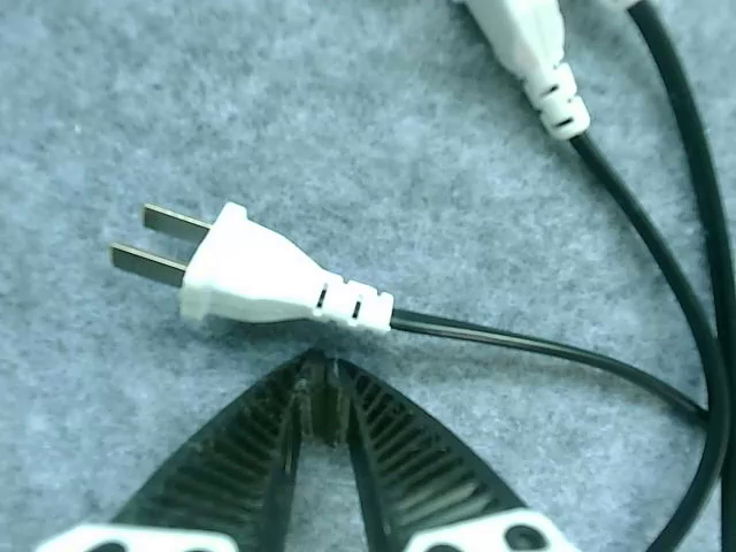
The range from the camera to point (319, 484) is 15.9cm.
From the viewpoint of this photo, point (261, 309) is 12.9cm away.
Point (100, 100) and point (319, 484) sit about 12.8cm from each other.
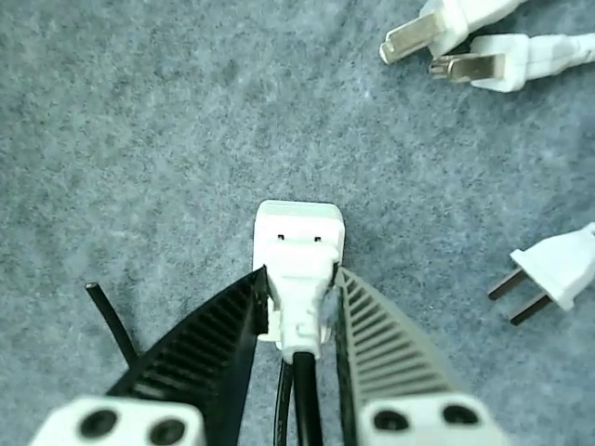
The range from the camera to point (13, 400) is 19.3cm.
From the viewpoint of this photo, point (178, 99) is 14.0cm away.
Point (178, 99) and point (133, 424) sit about 10.2cm from each other.
